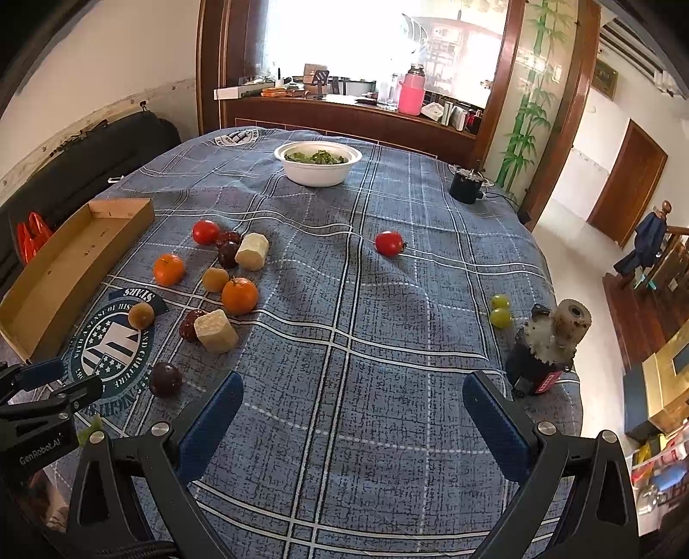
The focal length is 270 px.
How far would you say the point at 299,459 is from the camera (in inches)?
6.10

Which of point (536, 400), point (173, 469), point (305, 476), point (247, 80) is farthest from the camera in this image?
point (247, 80)

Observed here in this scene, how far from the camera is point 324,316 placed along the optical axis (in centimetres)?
23.2

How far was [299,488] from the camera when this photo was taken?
0.14 m

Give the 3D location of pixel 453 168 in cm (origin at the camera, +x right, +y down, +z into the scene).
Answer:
(24.9, -31.1, 56.0)

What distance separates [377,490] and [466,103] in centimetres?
103.6

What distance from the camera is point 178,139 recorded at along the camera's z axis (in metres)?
1.06

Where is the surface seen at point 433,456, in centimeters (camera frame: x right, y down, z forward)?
(6.1, 12.0, 16.4)

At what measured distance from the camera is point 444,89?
2.205 feet

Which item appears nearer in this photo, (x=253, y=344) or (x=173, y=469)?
(x=173, y=469)

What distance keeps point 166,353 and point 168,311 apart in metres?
0.05

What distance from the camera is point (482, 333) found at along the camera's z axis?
0.812 ft

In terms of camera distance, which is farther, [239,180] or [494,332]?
[239,180]

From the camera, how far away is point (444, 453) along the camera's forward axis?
0.544 ft

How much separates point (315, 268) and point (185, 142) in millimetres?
630

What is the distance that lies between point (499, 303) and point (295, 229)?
0.851ft

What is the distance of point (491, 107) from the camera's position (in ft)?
1.86

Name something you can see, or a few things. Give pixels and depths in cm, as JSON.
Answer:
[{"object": "small black pot", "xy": [466, 185], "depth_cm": 43.8}]
